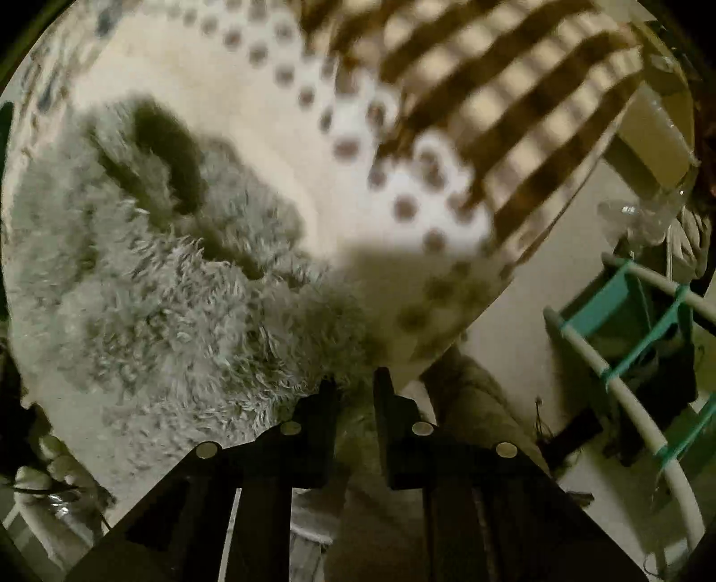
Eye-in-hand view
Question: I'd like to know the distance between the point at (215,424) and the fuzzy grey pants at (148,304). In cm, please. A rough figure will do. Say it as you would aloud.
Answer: Six centimetres.

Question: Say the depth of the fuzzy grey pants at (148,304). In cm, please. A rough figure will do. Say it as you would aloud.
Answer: Ten centimetres.

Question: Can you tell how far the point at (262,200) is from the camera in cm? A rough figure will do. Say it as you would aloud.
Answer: Eleven centimetres.

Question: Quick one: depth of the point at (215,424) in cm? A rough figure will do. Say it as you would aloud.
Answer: Eleven centimetres.

